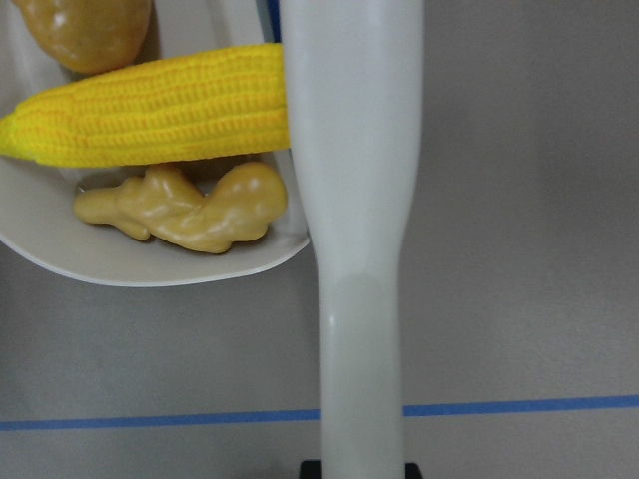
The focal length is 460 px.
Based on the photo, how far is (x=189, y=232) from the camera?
27.5cm

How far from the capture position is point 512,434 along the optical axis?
1.158 ft

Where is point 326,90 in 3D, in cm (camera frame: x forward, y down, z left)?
(12.5, -4.0, -0.2)

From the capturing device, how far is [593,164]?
0.28m

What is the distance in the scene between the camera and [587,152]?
27.6cm

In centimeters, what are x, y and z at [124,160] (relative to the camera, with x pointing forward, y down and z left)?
(25.1, -4.2, 10.7)

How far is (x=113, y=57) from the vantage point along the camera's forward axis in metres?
0.26

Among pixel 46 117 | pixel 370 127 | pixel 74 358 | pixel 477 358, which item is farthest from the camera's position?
pixel 74 358

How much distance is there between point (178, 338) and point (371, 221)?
286mm

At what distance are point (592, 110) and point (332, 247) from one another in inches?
8.71

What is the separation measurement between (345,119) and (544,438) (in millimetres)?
334

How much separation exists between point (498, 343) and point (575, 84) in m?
0.18

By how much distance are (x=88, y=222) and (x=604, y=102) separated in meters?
0.32

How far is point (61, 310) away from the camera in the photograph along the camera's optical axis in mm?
376

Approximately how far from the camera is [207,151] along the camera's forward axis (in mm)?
239

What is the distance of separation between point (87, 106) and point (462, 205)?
0.740 feet

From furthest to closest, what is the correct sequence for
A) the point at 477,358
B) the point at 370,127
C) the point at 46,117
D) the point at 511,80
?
1. the point at 477,358
2. the point at 511,80
3. the point at 46,117
4. the point at 370,127

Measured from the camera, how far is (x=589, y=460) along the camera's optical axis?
0.35 meters

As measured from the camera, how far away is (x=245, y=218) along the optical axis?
0.27 meters

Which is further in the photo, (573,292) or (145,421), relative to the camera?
(145,421)

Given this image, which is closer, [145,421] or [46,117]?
[46,117]

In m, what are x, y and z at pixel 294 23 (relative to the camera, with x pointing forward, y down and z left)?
(0.128, -0.059, 0.007)

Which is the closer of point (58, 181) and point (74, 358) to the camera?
point (58, 181)
